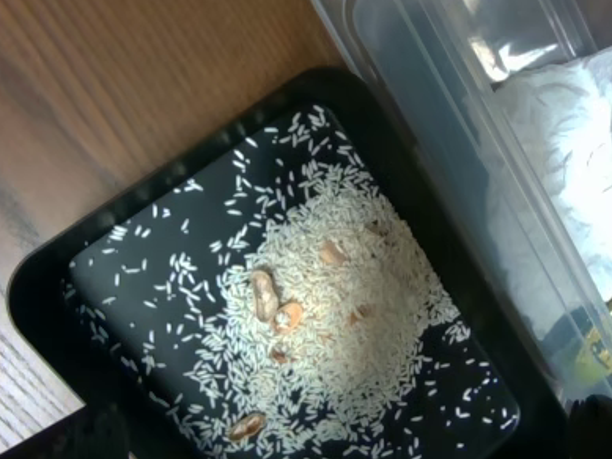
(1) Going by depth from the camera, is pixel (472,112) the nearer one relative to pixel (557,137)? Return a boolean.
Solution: True
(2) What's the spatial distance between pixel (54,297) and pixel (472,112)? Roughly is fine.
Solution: Approx. 211 millimeters.
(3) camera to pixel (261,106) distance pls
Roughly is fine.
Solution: Approx. 265 millimeters.
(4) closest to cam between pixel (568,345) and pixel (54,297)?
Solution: Pixel (54,297).
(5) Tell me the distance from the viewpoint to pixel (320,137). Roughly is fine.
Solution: Approx. 278 millimeters.
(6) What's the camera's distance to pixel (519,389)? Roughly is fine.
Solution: Approx. 317 millimeters.
